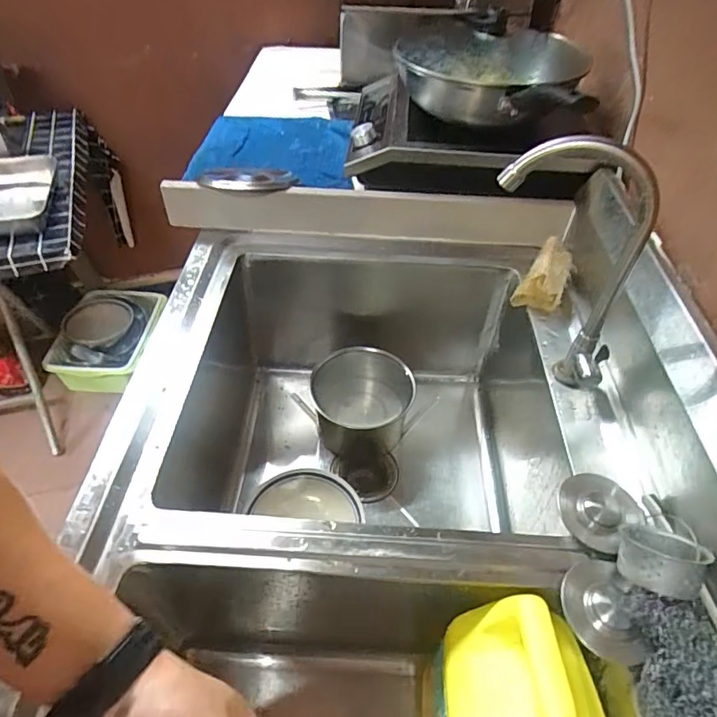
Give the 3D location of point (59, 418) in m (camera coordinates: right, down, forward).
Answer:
(-0.899, 0.180, 1.527)

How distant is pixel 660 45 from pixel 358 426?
716 millimetres

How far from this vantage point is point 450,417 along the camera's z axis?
944 mm

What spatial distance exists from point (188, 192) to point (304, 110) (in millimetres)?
515

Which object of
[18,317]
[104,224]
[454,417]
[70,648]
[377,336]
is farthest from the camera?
[104,224]

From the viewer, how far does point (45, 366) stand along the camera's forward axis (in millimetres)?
1512

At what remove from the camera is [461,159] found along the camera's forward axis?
0.790 meters

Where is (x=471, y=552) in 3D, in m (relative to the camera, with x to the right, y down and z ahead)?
(0.109, 0.187, 0.490)

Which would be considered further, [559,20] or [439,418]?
[559,20]

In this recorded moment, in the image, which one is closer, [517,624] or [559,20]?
[517,624]

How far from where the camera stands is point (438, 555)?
0.484 metres

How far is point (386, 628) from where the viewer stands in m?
0.638

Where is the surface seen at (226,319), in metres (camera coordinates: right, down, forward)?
(-0.280, -0.083, 1.079)

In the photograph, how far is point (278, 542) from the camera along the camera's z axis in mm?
487

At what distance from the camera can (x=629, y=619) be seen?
43.6cm

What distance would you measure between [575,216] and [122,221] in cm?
147.1

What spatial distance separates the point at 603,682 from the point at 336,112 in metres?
1.128

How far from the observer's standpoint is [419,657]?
667 mm

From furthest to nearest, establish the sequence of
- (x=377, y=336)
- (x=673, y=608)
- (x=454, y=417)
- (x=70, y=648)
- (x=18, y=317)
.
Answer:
(x=18, y=317), (x=377, y=336), (x=454, y=417), (x=673, y=608), (x=70, y=648)

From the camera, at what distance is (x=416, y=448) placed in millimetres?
903

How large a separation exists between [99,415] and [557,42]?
1.501 m

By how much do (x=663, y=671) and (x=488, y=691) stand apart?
0.467 ft
